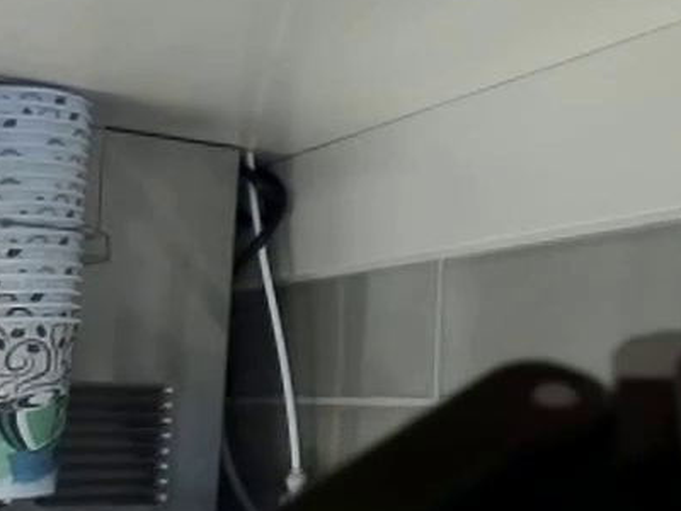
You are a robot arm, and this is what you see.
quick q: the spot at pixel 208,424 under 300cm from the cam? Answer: yes
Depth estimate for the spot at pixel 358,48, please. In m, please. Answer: approx. 0.752m
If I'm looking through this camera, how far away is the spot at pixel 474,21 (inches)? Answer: approx. 26.8in
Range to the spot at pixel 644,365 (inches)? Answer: approx. 5.4in
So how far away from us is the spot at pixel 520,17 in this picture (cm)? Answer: approx. 66.7cm
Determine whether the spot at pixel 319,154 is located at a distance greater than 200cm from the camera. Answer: no
